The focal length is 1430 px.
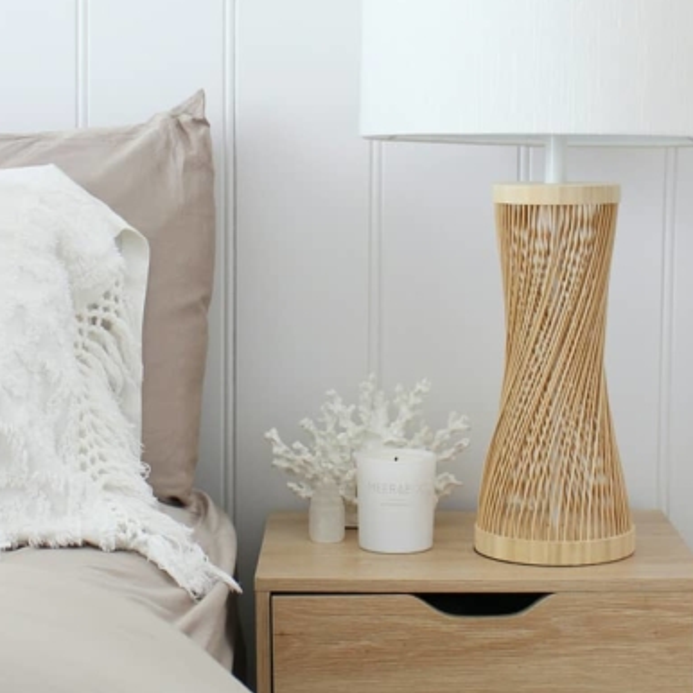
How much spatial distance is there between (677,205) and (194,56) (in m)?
0.63

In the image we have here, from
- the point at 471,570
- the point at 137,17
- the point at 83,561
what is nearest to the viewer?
the point at 83,561

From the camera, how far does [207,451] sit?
6.03 ft

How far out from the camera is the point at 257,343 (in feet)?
5.99

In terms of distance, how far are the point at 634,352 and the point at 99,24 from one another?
0.79 metres

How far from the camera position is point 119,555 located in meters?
1.31

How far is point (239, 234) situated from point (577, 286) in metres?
0.50

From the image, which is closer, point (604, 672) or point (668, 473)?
point (604, 672)

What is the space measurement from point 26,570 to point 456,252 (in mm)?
880

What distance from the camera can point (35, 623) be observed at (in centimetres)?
91

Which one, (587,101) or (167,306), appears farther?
(167,306)

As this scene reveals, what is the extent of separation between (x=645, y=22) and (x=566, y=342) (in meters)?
0.34

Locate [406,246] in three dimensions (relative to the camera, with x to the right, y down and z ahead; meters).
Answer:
(0.08, -0.13, 1.81)

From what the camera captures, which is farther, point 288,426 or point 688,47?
point 288,426

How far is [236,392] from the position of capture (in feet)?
6.01

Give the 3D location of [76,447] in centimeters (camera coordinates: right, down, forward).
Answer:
(-26, 10, 139)

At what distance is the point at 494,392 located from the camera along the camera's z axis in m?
1.83

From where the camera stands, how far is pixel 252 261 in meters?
1.82

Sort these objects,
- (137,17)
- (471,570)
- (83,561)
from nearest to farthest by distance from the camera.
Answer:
(83,561), (471,570), (137,17)

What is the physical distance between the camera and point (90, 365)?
1.46m

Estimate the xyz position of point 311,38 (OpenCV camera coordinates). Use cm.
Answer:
(-4, -38, 179)

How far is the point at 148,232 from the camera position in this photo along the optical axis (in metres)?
1.64

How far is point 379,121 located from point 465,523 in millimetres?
516
